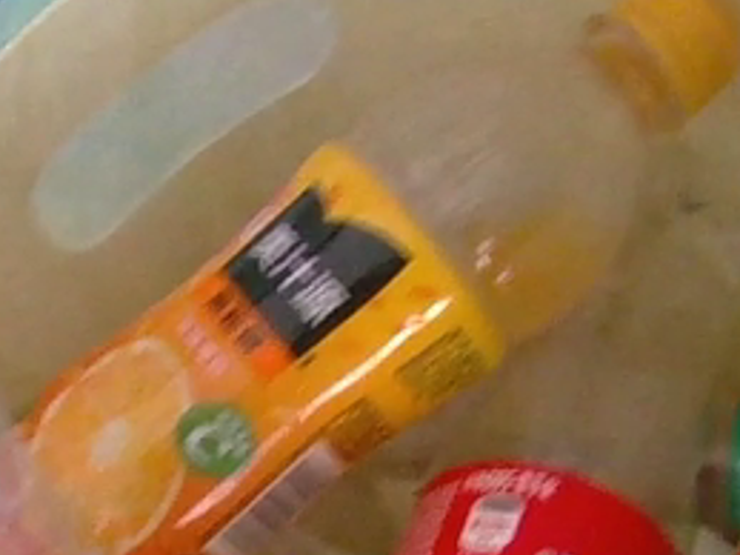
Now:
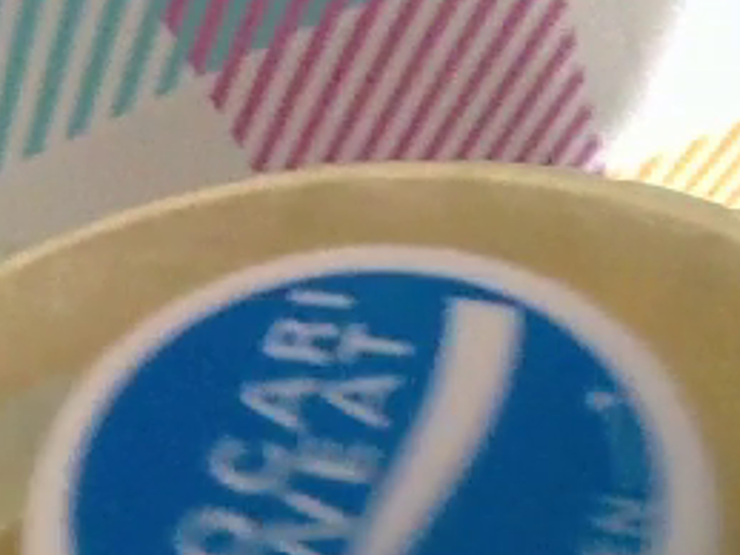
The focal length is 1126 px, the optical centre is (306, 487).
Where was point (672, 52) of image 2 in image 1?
out of view
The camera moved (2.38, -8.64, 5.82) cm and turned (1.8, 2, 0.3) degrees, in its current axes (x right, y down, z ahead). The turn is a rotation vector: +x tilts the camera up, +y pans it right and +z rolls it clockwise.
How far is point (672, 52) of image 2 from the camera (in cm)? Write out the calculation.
Match in image 1: out of view, so can't triangulate
Depth by eye: about 28.6 cm
